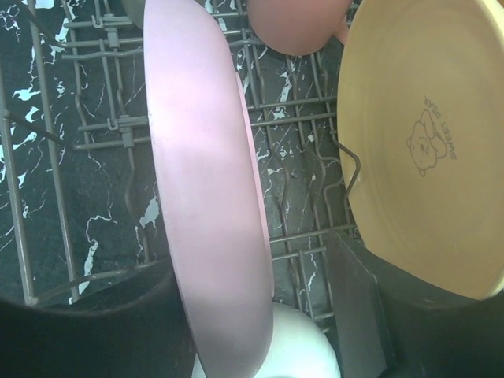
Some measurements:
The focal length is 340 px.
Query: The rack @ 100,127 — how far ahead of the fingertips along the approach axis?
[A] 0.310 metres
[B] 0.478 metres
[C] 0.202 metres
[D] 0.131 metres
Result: D
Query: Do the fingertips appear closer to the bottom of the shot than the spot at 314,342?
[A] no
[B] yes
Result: A
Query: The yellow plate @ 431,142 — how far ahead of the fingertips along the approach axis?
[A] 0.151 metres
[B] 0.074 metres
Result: B
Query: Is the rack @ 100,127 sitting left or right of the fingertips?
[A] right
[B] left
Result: B
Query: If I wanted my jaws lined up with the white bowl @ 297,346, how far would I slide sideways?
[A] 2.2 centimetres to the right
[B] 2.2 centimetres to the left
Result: A
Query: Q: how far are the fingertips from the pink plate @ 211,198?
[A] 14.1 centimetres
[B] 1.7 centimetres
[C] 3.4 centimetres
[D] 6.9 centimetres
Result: D
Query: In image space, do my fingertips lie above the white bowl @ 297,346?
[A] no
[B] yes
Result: B
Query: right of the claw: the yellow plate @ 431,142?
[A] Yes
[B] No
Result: A
